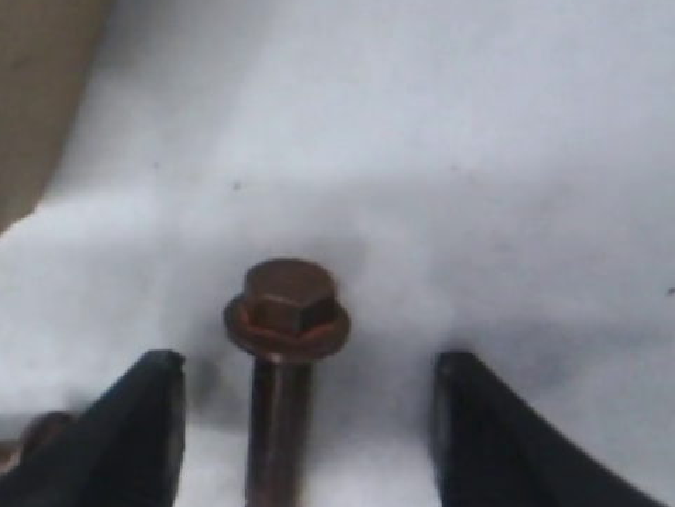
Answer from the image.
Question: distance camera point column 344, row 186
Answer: Somewhere near 11.4 centimeters.

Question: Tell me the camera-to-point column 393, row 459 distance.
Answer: 13.1 centimeters from the camera.

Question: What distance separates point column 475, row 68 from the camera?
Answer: Maybe 10.5 centimeters.

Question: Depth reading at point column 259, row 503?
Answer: It's about 12.8 centimeters away.

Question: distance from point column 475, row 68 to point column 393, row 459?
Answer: It comes to 7.3 centimeters.

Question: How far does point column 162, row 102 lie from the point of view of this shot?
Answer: Around 11.1 centimeters.

